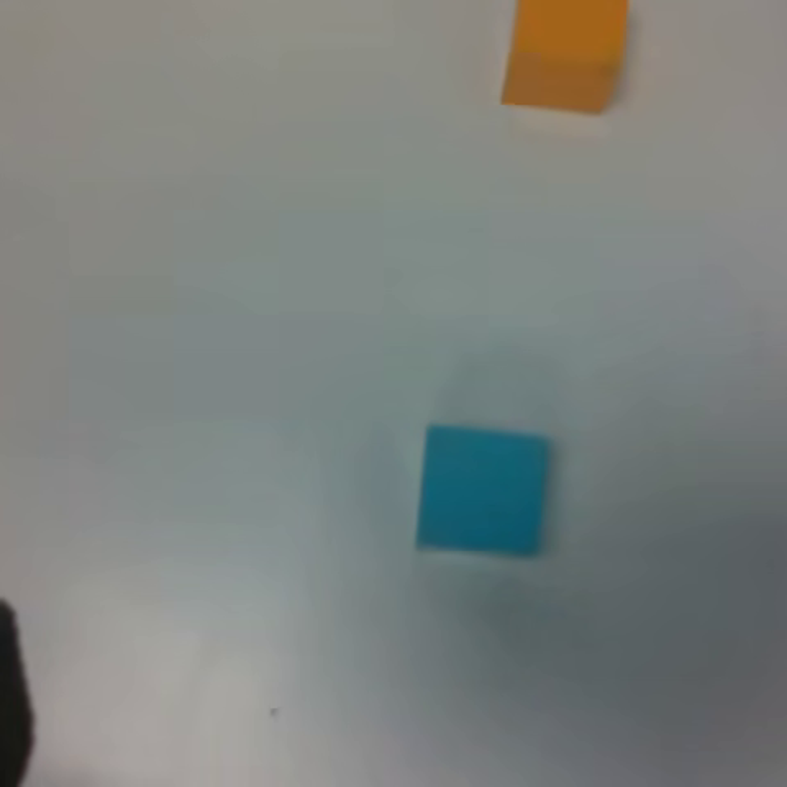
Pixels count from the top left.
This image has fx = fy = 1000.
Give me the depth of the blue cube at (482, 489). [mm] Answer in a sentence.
Measured from the camera, the blue cube at (482, 489) is 334 millimeters away.
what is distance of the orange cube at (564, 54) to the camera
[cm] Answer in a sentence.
The orange cube at (564, 54) has a depth from the camera of 37 centimeters.
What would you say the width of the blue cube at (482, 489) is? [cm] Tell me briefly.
Measured across, the blue cube at (482, 489) comes to 4 centimeters.
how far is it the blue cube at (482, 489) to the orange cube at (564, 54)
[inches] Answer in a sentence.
The direct distance between the blue cube at (482, 489) and the orange cube at (564, 54) works out to 7 inches.
